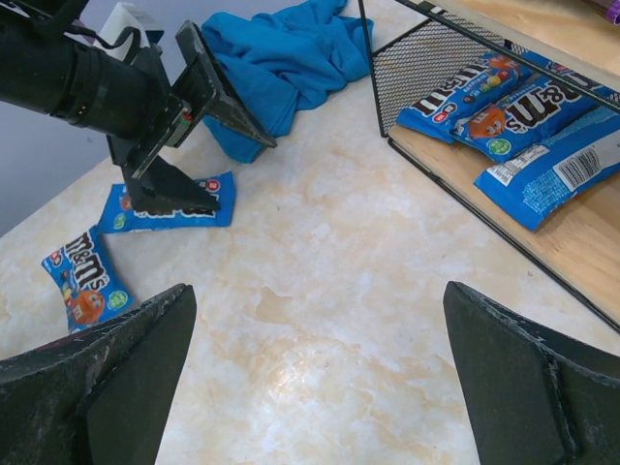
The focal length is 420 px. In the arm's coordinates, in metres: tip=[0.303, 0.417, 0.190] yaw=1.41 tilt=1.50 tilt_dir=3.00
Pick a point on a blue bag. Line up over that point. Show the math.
Blue bag: at (603, 142)
Spot straight below the gripper: (383, 411)
Offset right in the image ≈ 0.180 m
Offset up in the image ≈ 0.162 m
Image right, in the arm's axes = (cos(yaw), sin(yaw)) = (cos(1.41), sin(1.41)) = (0.160, 0.987)
Image up, in the arm's axes = (-sin(yaw), cos(yaw)) = (-0.987, 0.160)
Move = offset right * image right + offset up * image up = 0.180 * (0.160, 0.987) + 0.162 * (-0.987, 0.160) = (-0.131, 0.204) m
Target = tip + move = (0.303, 0.417) + (-0.131, 0.204) = (0.172, 0.621) m
Length of the move = sqrt((-0.131)^2 + 0.204^2) = 0.242 m
Lined up before the move (within 0.02 m)? 0.242 >= 0.02, so no
